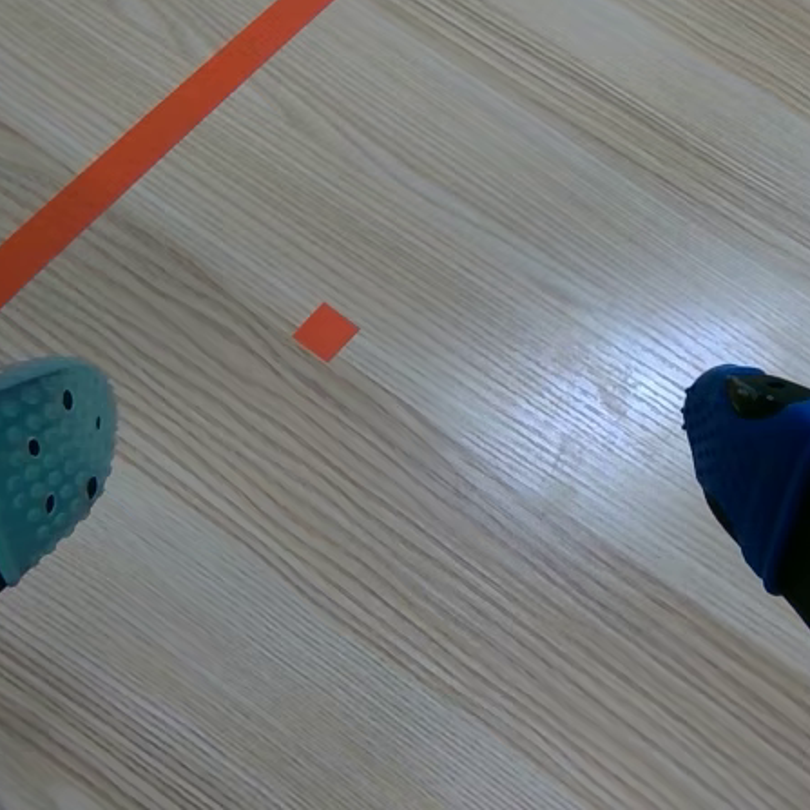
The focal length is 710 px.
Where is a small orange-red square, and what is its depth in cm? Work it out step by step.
Pixel: (328, 330)
Edges: (308, 349), (342, 316)
Size in pixels = √((342 - 308)² + (349 - 316)²) = 47 px
Physical size ≈ 2.0 cm
Depth = focal length × physical size / size in pixels = 710 × 2.0 / 47 = 30.2 cm
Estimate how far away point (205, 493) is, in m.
0.27
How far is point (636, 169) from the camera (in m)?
0.35
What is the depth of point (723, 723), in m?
0.27
